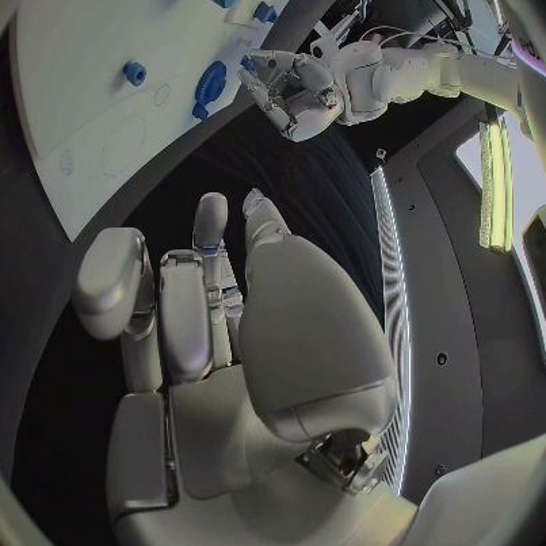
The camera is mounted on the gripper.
Query: distance camera the point at column 393, row 240
Reply in plain English.
Result: From the lens, the point at column 393, row 240 is about 7.4 ft away.
Query: At what distance from the camera does the point at column 384, row 262 appear? Reply in plain English.
Result: From the viewpoint of this photo, the point at column 384, row 262 is 7.2 ft away.
Query: Find the distance between the point at column 393, row 240 and the point at column 357, row 141. Reply in plain English.
Result: The actual distance between the point at column 393, row 240 and the point at column 357, row 141 is close to 4.8 ft.
Query: Can you tell if the point at column 357, row 141 is more than 4.5 ft away from the camera? (yes/no)
Result: Yes
Query: How far apart, point to point, are the point at column 390, row 209 and the point at column 340, row 160? Reply in plain English.
Result: The estimated distance from the point at column 340, row 160 to the point at column 390, row 209 is 3.9 ft.
Query: Say which is more distant from the camera: the point at column 390, row 209 or the point at column 133, row 126. Reply in plain English.
Result: Of the two, the point at column 390, row 209 and the point at column 133, row 126, the farther is the point at column 390, row 209.
Query: If you measured from the camera, would the point at column 335, row 189 or the point at column 340, row 160 be closer? Reply in plain English.
Result: Comparing the point at column 335, row 189 with the point at column 340, row 160, the nearer to the camera is the point at column 335, row 189.
